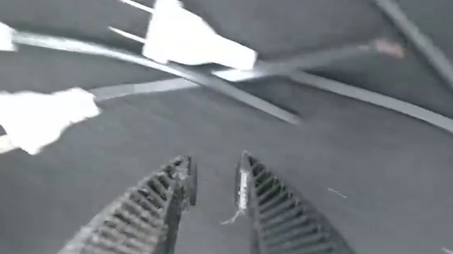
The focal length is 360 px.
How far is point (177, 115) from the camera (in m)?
0.171
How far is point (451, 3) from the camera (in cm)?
14.3
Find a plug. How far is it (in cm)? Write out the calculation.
Location: (180, 38)
Edge pixels: (164, 62), (195, 15)
Size in the image = sqrt((195 - 164)^2 + (62 - 15)^2) = 56 px
Actual size ≈ 2.5 cm
Depth = focal length * actual size / size in the image = 360 * 2.5 / 56 = 16.1 cm
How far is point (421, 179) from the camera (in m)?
0.177
